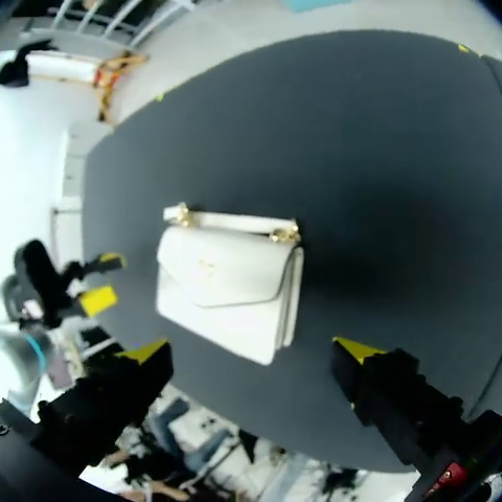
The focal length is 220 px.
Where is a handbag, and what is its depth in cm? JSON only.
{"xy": [230, 267], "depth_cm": 24.0}
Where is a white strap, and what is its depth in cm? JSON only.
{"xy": [218, 220], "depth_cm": 30.8}
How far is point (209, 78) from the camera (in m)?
0.29
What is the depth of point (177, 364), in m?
0.43
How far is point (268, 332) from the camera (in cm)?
22.4
